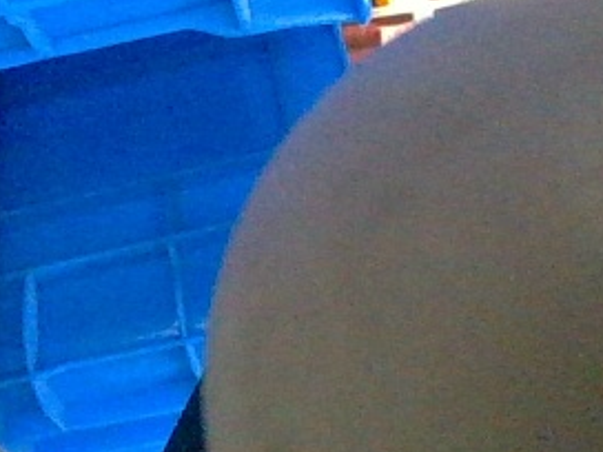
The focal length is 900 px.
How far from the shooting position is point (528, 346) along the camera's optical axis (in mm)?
62

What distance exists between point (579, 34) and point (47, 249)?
266 millimetres

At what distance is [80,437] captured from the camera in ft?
1.086

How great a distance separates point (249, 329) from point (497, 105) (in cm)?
2.7

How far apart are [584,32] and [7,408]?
0.901 feet

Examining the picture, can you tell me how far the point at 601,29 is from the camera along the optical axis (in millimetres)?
71

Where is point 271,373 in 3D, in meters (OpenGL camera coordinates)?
(-0.002, -0.012, -0.072)

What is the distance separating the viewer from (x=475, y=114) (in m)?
0.069

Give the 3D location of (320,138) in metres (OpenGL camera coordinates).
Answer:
(0.002, 0.008, -0.078)

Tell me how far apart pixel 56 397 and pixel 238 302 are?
247 mm

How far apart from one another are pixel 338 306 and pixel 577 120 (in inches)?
0.89

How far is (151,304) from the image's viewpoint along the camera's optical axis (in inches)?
11.89

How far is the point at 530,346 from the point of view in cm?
6.2

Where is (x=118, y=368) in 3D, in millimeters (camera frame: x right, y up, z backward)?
(-62, -48, -305)

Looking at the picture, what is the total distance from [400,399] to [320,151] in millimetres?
23

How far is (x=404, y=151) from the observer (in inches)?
2.78

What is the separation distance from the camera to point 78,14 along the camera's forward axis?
0.194 meters

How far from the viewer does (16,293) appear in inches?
12.03
